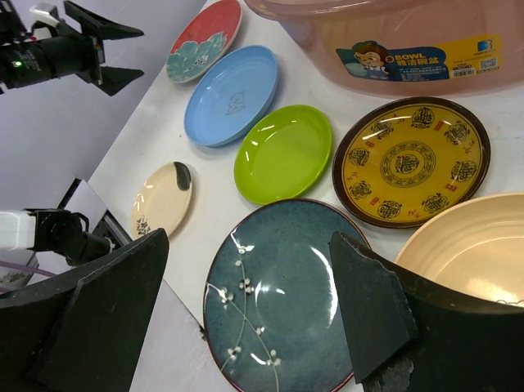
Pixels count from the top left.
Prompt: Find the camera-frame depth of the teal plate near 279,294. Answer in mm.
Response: 360 millimeters

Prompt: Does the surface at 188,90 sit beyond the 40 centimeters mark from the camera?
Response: yes

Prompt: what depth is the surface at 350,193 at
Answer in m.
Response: 0.36 meters

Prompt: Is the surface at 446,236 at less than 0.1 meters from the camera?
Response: no

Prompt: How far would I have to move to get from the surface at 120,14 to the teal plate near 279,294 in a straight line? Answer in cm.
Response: 74 centimeters

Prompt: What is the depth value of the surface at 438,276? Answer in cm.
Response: 28 centimeters

